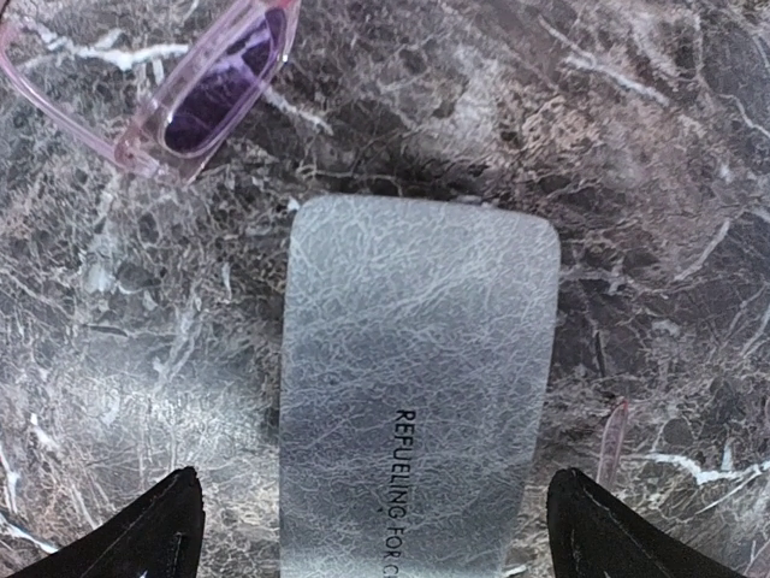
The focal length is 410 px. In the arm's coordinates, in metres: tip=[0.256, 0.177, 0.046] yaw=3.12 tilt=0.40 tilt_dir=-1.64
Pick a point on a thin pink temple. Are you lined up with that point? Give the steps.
Thin pink temple: pixel (614, 440)
Going straight down, the gripper lands at: (375, 496)
Error right in the image ~ 0.091 m
Error up in the image ~ -0.007 m (as if seen from straight overhead; perspective puts the point's pixel above the landing spot)
Image right, in the arm's axes = (cos(yaw), sin(yaw)) = (cos(3.12), sin(3.12)) = (-1.000, 0.022)
Image up, in the arm's axes = (-sin(yaw), cos(yaw)) = (-0.022, -1.000)
Move = error right * image right + error up * image up = 0.091 * (-1.000, 0.022) + (-0.007) * (-0.022, -1.000) = (-0.091, 0.009) m
Goal = tip + move = (0.256, 0.177) + (-0.091, 0.009) = (0.165, 0.186) m
Distance to move = sqrt((-0.091)**2 + 0.009**2) = 0.091 m
Lined up (within 0.02 m)? 0.091 >= 0.02, so no
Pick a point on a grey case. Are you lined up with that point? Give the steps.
Grey case: pixel (415, 397)
Going straight down, the gripper lands at: (375, 496)
Error right in the image ~ 0.009 m
Error up in the image ~ 0.027 m
Image right, in the arm's axes = (cos(yaw), sin(yaw)) = (cos(3.12), sin(3.12)) = (-1.000, 0.022)
Image up, in the arm's axes = (-sin(yaw), cos(yaw)) = (-0.022, -1.000)
Move = error right * image right + error up * image up = 0.009 * (-1.000, 0.022) + 0.027 * (-0.022, -1.000) = (-0.010, -0.027) m
Goal = tip + move = (0.256, 0.177) + (-0.010, -0.027) = (0.246, 0.150) m
Distance to move = sqrt((-0.010)**2 + (-0.027)**2) = 0.029 m
Lined up (within 0.02 m)? 0.029 >= 0.02, so no
